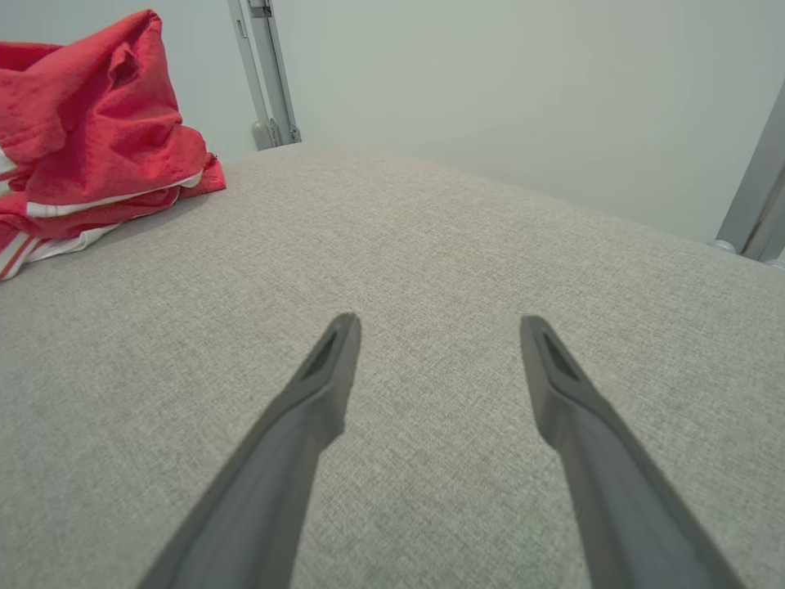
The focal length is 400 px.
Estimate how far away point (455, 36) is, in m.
0.644
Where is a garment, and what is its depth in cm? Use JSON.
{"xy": [73, 139], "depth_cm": 27.9}
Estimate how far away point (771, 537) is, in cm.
12.8
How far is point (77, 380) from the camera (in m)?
0.203
